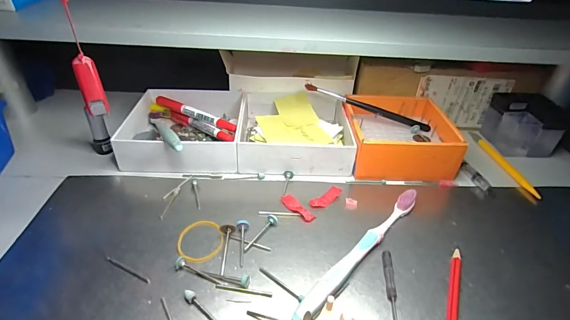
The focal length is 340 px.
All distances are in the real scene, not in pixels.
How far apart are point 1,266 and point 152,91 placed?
0.265 meters

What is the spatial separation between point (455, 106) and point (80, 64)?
445 mm

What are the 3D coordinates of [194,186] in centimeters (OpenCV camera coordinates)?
(-9.5, 2.8, 35.7)

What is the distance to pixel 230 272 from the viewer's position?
273 mm

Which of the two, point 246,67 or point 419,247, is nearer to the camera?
point 419,247

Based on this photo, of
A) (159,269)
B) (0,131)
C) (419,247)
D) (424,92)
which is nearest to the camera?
(159,269)

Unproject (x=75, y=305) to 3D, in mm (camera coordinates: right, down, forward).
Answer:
(-150, 105, 246)

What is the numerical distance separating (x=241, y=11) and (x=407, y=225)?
1.425 ft

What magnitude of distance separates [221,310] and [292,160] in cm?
17.7

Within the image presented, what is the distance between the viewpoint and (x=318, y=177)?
1.273ft

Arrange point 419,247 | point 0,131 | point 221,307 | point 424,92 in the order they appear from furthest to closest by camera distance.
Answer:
point 424,92 > point 0,131 > point 419,247 > point 221,307

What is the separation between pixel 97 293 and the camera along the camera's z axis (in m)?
0.255

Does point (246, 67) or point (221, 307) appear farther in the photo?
point (246, 67)

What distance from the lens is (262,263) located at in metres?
0.280

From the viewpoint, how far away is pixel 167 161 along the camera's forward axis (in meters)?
0.372

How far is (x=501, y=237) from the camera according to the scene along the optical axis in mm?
317

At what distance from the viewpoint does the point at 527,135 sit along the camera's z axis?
430 millimetres

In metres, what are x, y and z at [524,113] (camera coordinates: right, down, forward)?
(0.315, -0.061, 0.436)

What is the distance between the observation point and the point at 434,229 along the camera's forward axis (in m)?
0.321

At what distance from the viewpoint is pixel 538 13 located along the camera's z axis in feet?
4.263

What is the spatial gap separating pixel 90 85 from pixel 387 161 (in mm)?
290

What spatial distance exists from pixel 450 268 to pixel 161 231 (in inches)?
9.89

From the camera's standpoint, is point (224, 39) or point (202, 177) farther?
point (224, 39)
